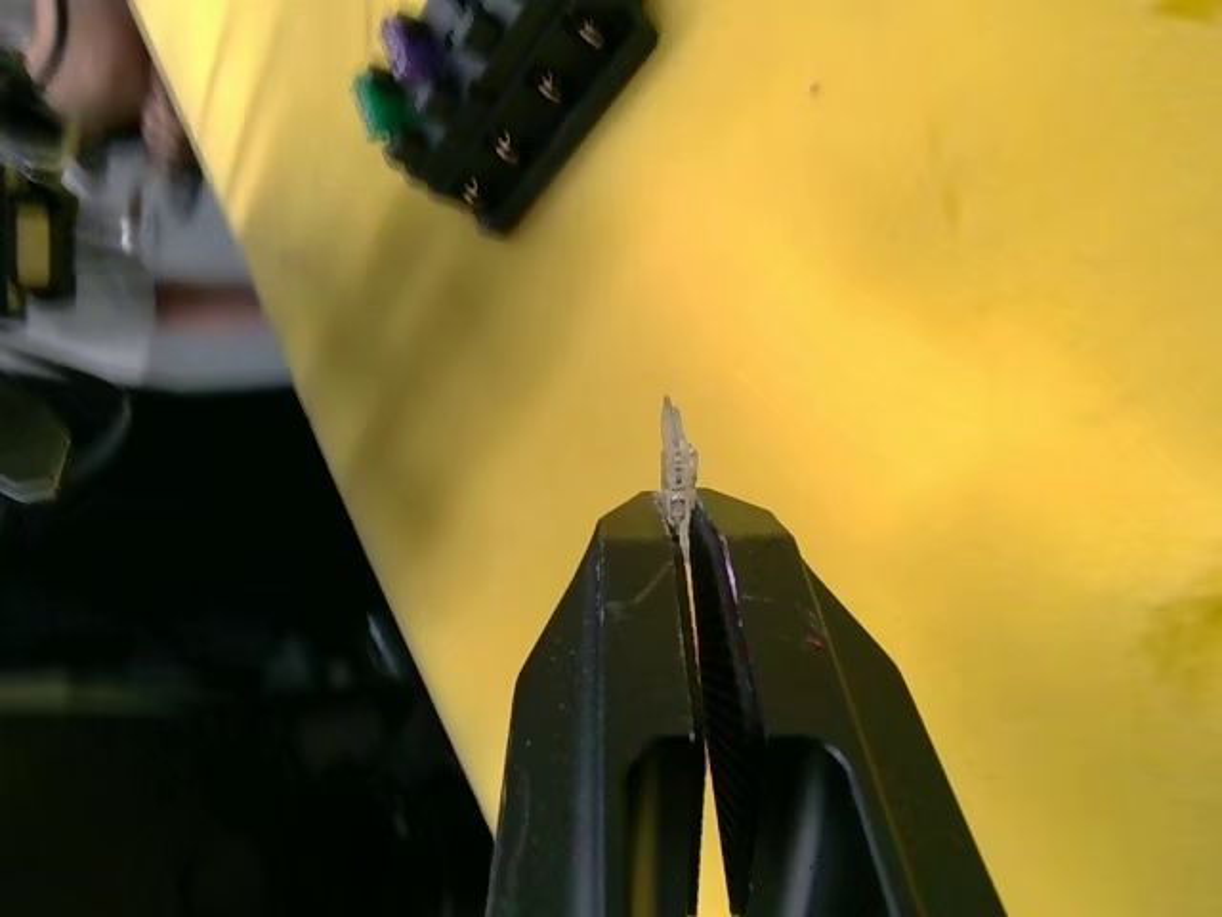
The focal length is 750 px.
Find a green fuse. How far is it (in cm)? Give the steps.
Location: (388, 113)
Edges: (375, 70), (397, 133)
Apparent span = sqrt((397 - 375)^2 + (133 - 70)^2) = 67 px
Physical span ≈ 1.6 cm
Distance = focal length * physical span / apparent span = 750 * 1.6 / 67 = 17.9 cm
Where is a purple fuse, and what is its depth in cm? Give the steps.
Location: (413, 52)
Edges: (388, 55), (435, 43)
Apparent span = sqrt((435 - 388)^2 + (55 - 43)^2) = 49 px
Physical span ≈ 1.2 cm
Distance = focal length * physical span / apparent span = 750 * 1.2 / 49 = 18.4 cm
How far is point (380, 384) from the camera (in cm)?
26.2
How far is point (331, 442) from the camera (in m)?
0.289
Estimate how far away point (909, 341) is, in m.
0.130
